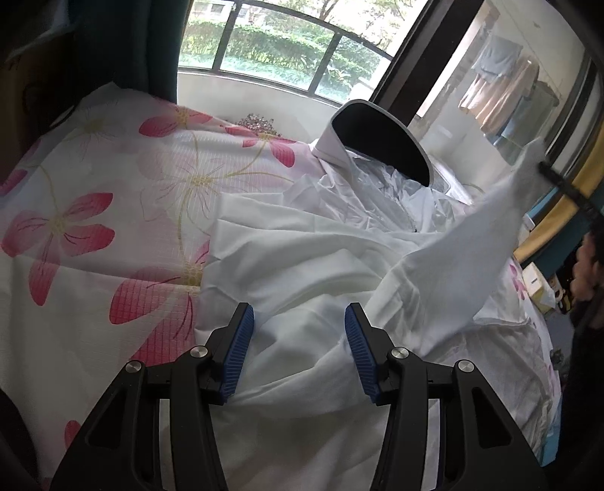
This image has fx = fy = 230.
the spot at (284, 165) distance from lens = 24.4 cm
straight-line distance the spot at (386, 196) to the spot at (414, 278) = 12.9 cm
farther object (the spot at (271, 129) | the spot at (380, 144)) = the spot at (271, 129)
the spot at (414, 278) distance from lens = 14.9 cm
